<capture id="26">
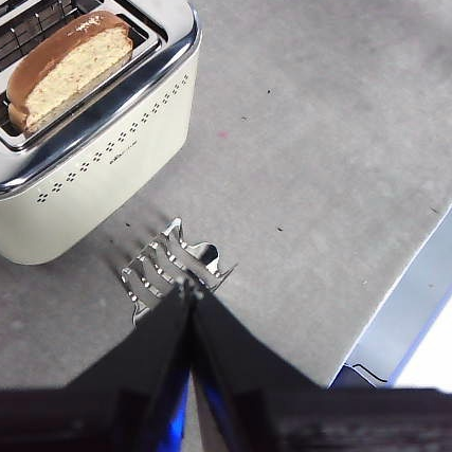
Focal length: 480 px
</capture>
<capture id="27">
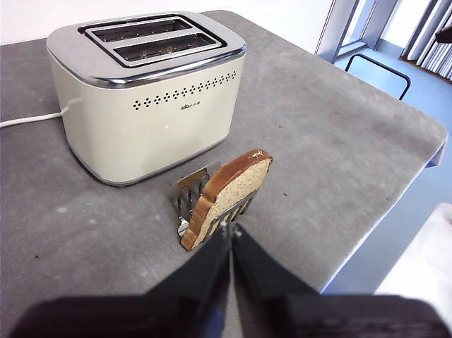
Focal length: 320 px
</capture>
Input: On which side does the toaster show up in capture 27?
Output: Left.
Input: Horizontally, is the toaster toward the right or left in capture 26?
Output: Left.
